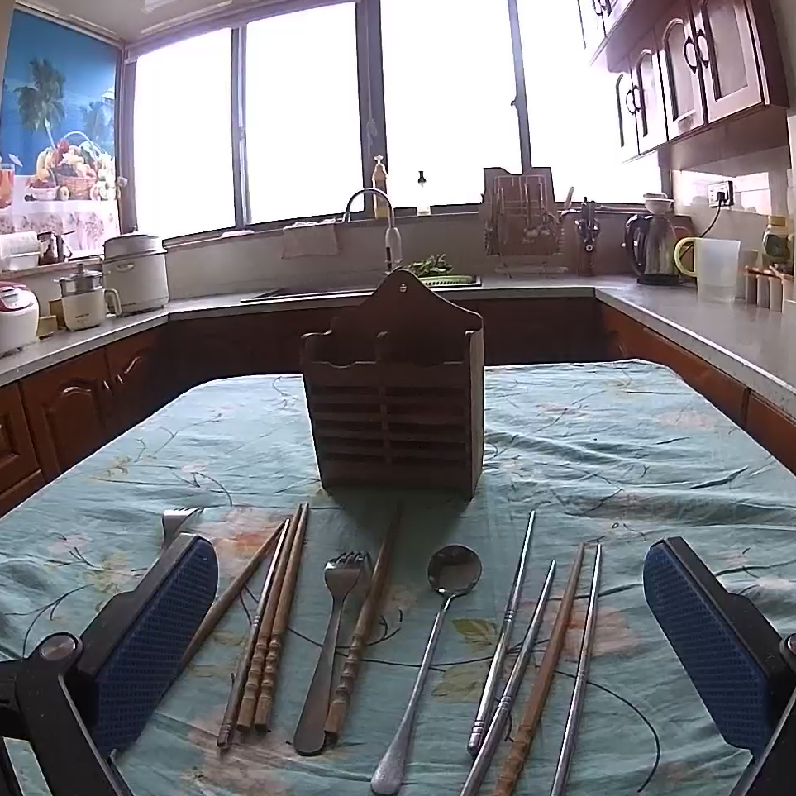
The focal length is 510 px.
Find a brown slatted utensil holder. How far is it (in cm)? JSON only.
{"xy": [393, 380], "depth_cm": 40.5}
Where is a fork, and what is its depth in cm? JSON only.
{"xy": [346, 567], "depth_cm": 31.6}
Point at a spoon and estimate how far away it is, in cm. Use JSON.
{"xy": [452, 571], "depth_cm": 30.9}
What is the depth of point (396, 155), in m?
2.045
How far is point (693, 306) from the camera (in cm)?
103.4
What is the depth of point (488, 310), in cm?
148.0
